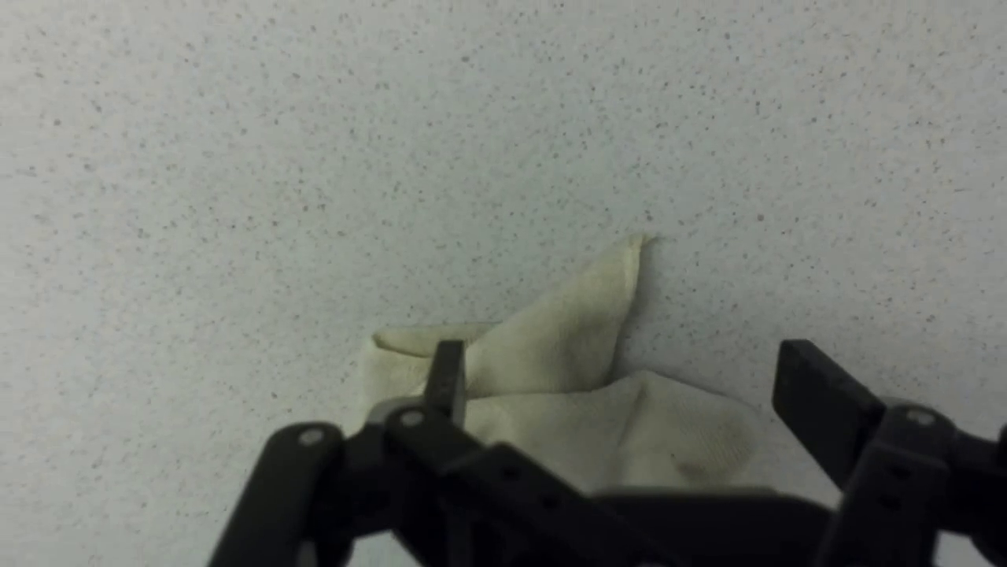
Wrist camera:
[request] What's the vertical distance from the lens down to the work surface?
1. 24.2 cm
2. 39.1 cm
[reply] 1.
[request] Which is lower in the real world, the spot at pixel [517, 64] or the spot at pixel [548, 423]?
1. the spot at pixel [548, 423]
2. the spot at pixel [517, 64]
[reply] 2.
